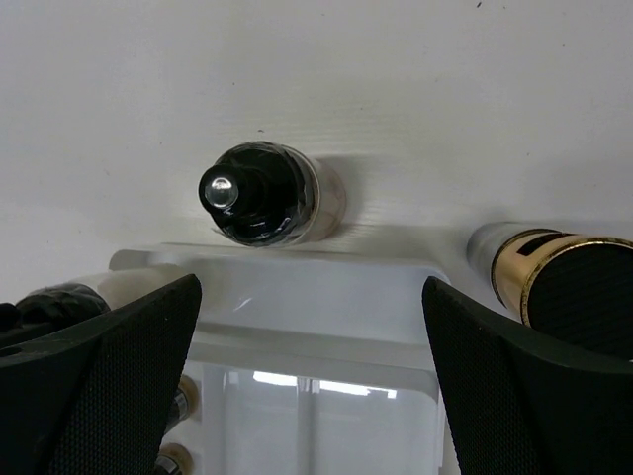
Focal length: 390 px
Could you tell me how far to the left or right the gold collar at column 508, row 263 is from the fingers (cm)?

Just about 7.6 cm right.

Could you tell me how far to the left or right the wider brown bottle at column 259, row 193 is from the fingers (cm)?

Just about 2.7 cm left.

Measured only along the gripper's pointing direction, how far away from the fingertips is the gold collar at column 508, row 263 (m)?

Around 0.006 m to go.

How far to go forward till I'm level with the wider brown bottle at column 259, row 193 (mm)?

57 mm from the fingertips.

